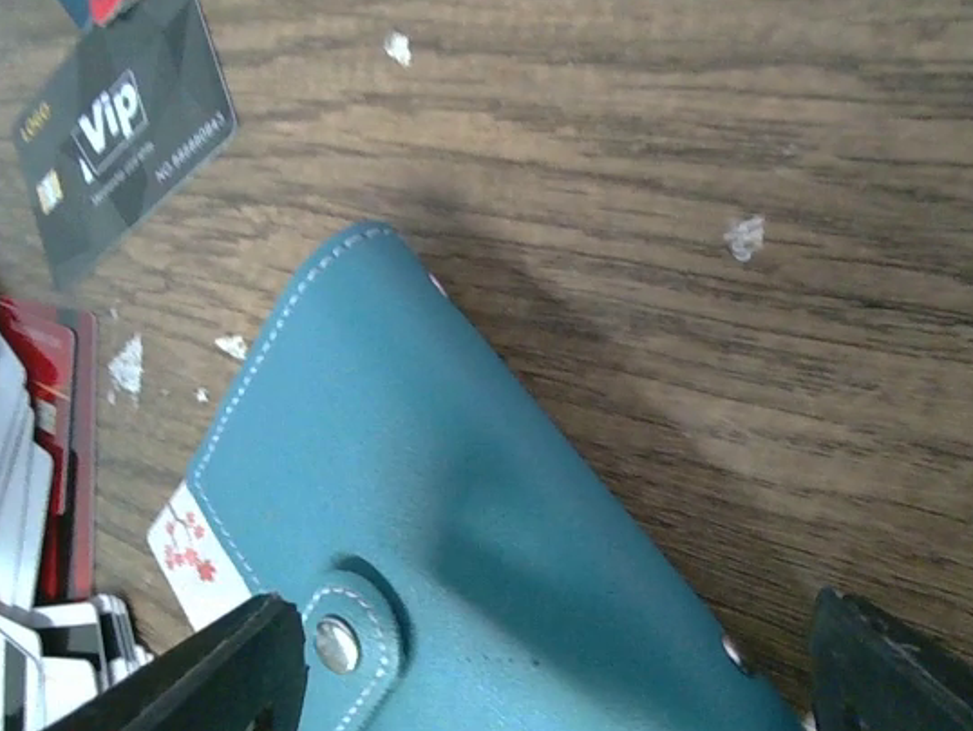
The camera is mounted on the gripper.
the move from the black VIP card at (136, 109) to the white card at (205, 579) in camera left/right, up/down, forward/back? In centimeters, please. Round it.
Right 2 centimetres, down 11 centimetres, back 0 centimetres
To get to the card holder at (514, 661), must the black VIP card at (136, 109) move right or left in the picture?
Right
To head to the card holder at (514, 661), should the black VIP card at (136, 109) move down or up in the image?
Down
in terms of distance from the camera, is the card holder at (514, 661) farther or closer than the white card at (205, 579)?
Closer
